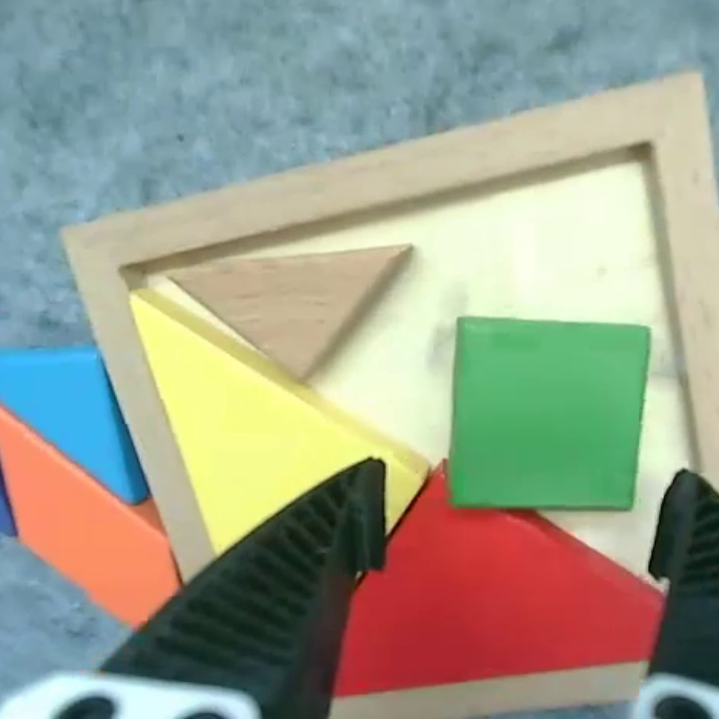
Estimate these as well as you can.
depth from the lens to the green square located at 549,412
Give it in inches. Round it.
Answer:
It's about 5 in away.
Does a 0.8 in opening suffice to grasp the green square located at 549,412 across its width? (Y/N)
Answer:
N.
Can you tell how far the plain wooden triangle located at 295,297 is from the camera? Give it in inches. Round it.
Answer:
Estimated at 5 in.
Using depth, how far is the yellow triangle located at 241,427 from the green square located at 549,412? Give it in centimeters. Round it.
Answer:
It's about 6 cm.
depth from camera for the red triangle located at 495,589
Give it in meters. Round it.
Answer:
The camera is 0.14 m from the red triangle located at 495,589.
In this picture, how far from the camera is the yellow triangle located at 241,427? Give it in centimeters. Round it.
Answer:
The camera is 14 cm from the yellow triangle located at 241,427.
